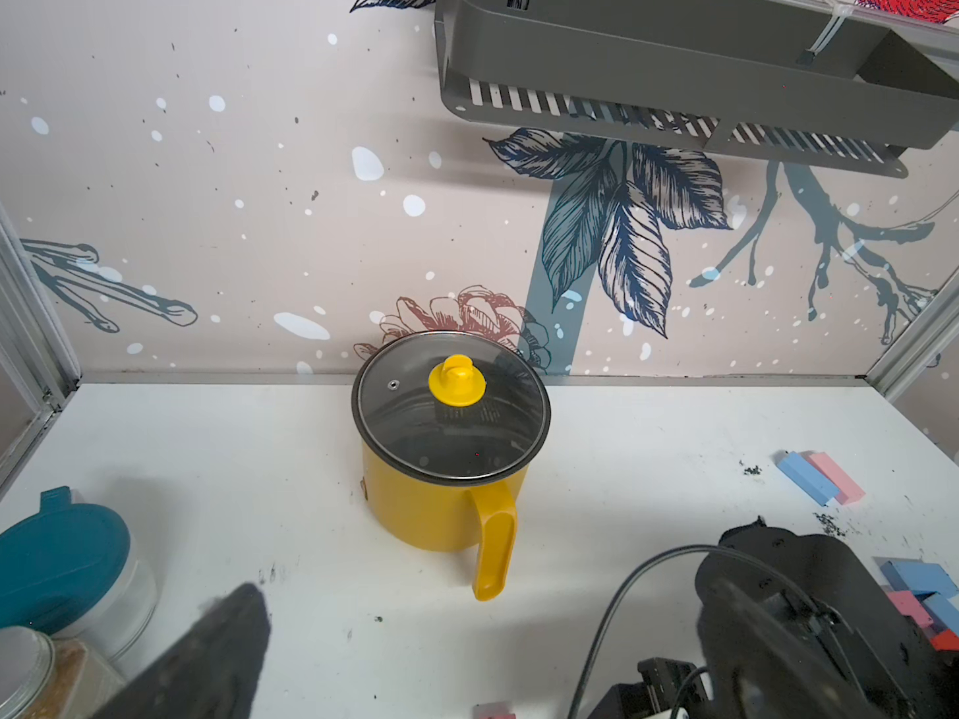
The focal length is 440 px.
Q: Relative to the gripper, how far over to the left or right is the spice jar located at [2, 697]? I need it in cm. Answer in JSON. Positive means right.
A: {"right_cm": -22.7}
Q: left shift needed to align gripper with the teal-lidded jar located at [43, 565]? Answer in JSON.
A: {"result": true}
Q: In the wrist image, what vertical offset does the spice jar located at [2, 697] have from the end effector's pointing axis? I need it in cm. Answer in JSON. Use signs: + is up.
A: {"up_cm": -14.5}
